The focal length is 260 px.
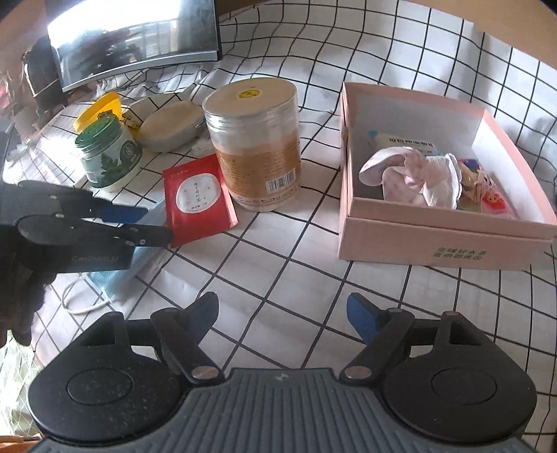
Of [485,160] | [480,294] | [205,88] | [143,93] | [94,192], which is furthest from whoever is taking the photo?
[143,93]

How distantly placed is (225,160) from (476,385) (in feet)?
0.670

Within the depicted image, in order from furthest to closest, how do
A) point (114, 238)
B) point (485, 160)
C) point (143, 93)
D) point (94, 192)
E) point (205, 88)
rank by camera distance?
point (143, 93), point (205, 88), point (94, 192), point (485, 160), point (114, 238)

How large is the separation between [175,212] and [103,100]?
0.220 meters

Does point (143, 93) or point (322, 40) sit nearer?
point (322, 40)

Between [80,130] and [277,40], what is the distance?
12.76 inches

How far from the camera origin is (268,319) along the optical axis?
18.0cm

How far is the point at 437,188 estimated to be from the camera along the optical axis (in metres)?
0.149

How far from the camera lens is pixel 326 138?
0.978 ft

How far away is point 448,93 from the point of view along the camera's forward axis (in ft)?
0.847

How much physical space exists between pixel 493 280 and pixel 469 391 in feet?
0.655

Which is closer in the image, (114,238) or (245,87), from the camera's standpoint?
(114,238)

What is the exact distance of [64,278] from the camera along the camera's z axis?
8.34 inches

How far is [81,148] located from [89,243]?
18.7cm

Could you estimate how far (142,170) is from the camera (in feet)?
0.982

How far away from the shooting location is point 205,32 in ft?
0.872

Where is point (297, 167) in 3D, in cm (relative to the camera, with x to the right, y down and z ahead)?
(1.4, -5.8, 21.8)

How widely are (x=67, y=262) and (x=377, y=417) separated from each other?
0.160 metres

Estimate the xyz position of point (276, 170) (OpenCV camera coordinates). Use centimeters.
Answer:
(-0.4, -5.1, 20.2)

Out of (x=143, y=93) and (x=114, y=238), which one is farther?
(x=143, y=93)

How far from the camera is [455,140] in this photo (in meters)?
0.275

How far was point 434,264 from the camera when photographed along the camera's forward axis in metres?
0.188

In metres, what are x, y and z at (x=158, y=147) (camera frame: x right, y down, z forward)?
(-0.159, -0.113, 0.298)
